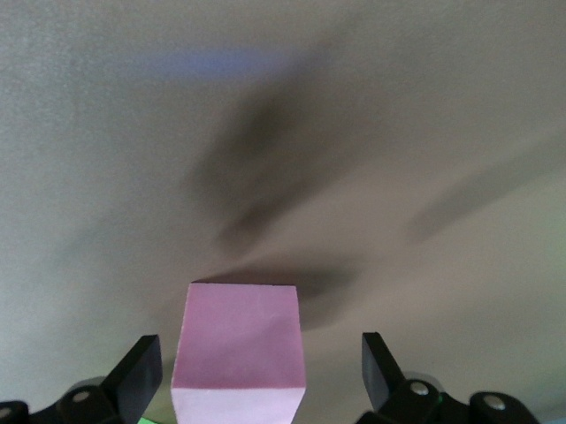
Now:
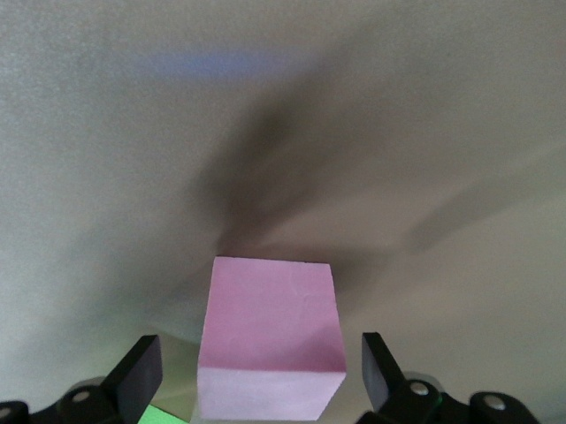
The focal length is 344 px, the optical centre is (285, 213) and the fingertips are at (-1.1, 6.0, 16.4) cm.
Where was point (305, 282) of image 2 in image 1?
[272, 304]
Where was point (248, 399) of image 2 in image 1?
[220, 414]
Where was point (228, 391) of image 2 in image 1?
[201, 408]
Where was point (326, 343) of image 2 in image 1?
[289, 361]
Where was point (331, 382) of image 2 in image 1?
[293, 397]
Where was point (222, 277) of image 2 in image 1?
[196, 303]
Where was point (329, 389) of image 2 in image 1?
[292, 402]
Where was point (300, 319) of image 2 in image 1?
[265, 340]
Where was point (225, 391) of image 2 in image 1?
[198, 408]
